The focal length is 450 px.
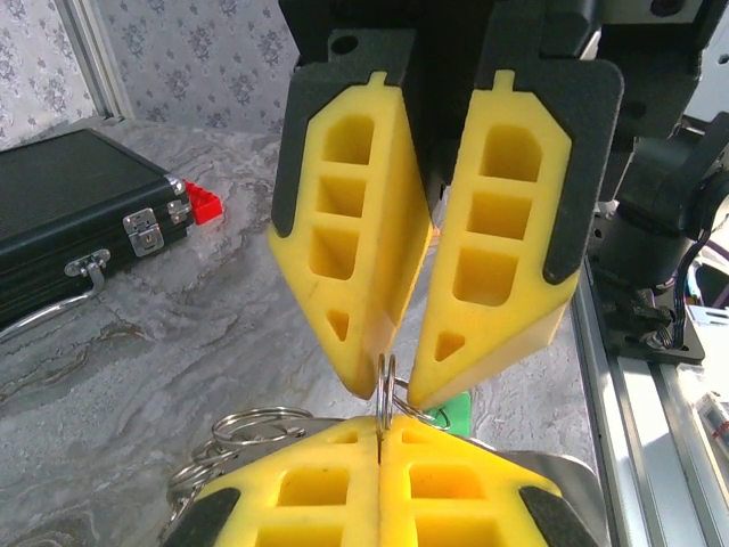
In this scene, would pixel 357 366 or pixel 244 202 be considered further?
pixel 244 202

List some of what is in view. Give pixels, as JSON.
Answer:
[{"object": "keyring", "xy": [386, 382]}, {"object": "green key", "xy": [456, 411]}]

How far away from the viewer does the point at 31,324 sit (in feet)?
1.155

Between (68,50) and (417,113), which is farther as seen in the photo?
(68,50)

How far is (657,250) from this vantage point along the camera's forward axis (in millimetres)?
350

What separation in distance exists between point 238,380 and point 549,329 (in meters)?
0.275

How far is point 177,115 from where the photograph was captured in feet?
2.541

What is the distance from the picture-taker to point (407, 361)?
33.2 cm

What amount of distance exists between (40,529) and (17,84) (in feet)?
2.101

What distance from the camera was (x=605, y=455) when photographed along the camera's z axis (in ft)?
0.916

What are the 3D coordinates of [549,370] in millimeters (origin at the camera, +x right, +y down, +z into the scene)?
(132, 71, 327)

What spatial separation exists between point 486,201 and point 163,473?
0.880 ft

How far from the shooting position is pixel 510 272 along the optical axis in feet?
0.278

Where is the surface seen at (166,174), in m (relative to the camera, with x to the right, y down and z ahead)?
(-0.186, -0.091, 0.406)

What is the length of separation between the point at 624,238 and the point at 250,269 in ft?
1.064

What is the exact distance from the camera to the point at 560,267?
0.078m

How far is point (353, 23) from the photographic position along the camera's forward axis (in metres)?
0.103
